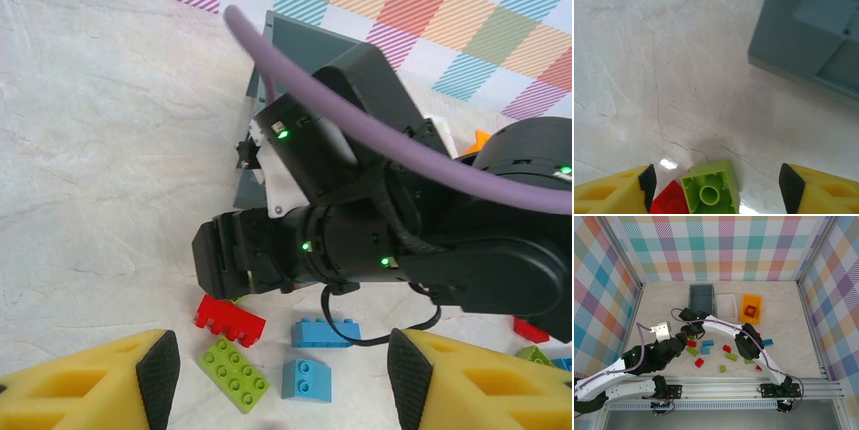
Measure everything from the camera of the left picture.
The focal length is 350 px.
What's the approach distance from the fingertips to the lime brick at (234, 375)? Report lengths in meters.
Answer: 0.151 meters
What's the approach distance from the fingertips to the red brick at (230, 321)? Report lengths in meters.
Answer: 0.183 meters
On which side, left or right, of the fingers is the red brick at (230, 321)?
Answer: Left
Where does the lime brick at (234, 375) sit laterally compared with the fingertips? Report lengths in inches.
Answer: 1.6 inches left
